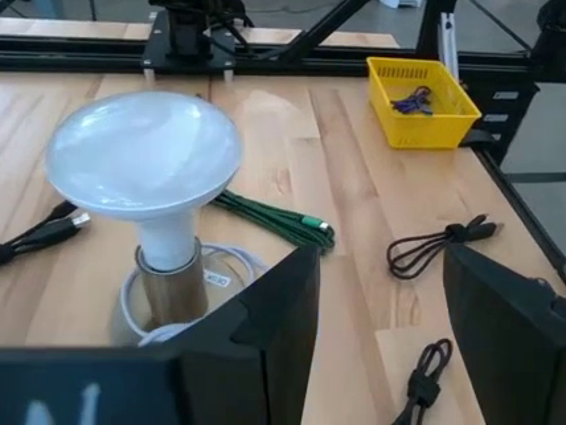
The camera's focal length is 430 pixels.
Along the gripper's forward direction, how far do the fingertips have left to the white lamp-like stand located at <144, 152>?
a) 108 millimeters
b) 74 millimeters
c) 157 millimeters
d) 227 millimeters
a) 108 millimeters
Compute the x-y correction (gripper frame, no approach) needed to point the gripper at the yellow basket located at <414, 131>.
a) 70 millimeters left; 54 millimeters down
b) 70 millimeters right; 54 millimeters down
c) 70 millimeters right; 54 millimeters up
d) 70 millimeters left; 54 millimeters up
b) 70 millimeters right; 54 millimeters down
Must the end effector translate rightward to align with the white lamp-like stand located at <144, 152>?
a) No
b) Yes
a) No
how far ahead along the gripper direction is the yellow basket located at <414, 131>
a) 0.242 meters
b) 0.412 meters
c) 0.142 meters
b) 0.412 meters
